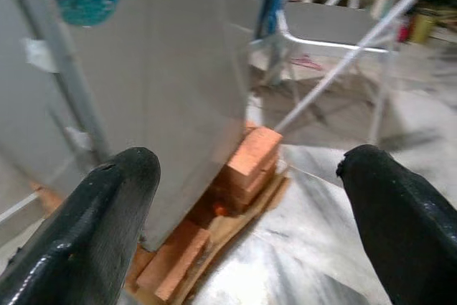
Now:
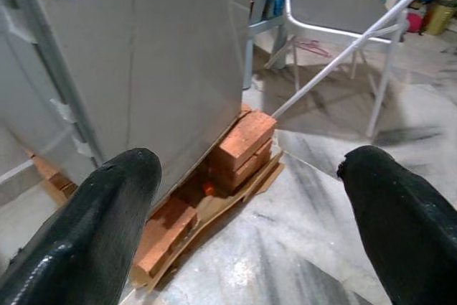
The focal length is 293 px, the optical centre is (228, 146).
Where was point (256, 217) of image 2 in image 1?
[270, 235]
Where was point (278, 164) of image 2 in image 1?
[286, 179]
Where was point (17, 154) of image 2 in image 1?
[21, 189]
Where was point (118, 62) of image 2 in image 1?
[136, 86]
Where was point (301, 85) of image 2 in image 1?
[300, 99]
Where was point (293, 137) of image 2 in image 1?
[297, 151]
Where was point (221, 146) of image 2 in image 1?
[230, 164]
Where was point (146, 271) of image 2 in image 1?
[163, 300]
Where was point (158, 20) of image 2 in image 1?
[171, 43]
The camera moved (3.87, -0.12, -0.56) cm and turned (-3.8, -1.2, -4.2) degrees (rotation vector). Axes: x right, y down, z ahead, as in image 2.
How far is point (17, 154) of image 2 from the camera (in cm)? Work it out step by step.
Same point in image 1: (21, 189)
Lens distortion: small
Without the rotation = (21, 189) rotated by (3.8, 1.2, 4.2) degrees = (29, 154)
Disparity in x = 29 − 17 = 12 px
Pixels from centre = 29 − 228 = -199 px
Depth = (focal length × move right − pixels from centre × move ahead) ÷ disparity = (293 × 3.87 − (-199) × (-0.56)) ÷ 12 = (1133.91 − 111.44) ÷ 12 = 1022.47 ÷ 12 = 85.2 cm
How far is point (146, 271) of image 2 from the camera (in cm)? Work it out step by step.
Same point in image 1: (163, 300)
Lens distortion: small
Without the rotation = (163, 300) rotated by (3.8, 1.2, 4.2) degrees = (161, 271)
Disparity in x = 161 − 146 = 15 px
Pixels from centre = 161 − 228 = -67 px
Depth = (focal length × move right − pixels from centre × move ahead) ÷ disparity = (293 × 3.87 − (-67) × (-0.56)) ÷ 15 = (1133.91 − 37.52) ÷ 15 = 1096.39 ÷ 15 = 73.1 cm
